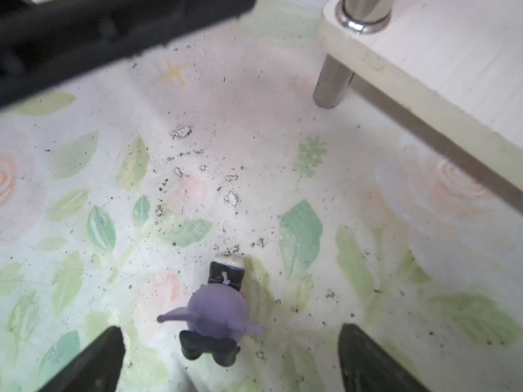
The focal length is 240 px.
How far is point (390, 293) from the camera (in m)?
0.155
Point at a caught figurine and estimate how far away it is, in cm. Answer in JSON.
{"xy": [216, 313], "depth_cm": 12.5}
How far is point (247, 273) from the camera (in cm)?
16.2
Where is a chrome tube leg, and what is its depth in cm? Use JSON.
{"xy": [334, 77], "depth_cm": 16.8}
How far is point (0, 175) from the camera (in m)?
0.197
